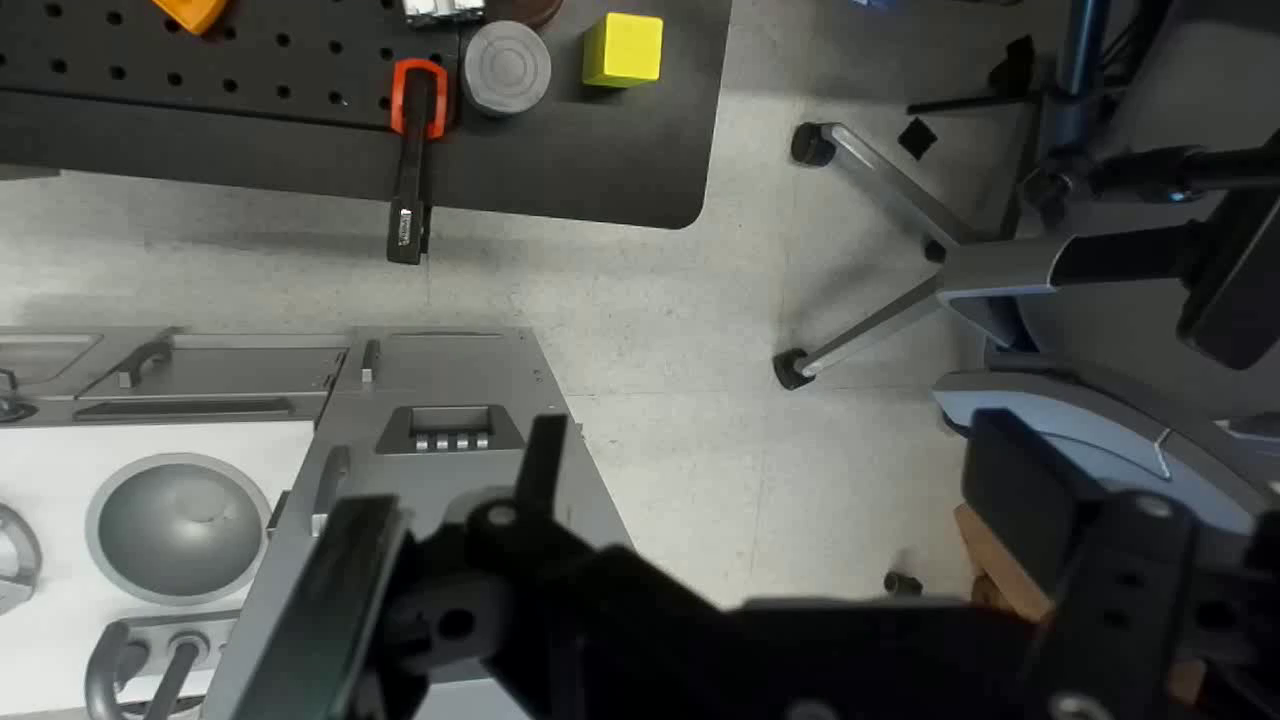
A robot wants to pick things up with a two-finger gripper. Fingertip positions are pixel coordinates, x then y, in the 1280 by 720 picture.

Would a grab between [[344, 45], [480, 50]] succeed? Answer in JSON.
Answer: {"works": false, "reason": "slips"}

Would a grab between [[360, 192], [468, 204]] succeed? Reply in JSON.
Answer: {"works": true}

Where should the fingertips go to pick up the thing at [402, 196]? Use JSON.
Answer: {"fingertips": [[380, 159], [446, 162]]}

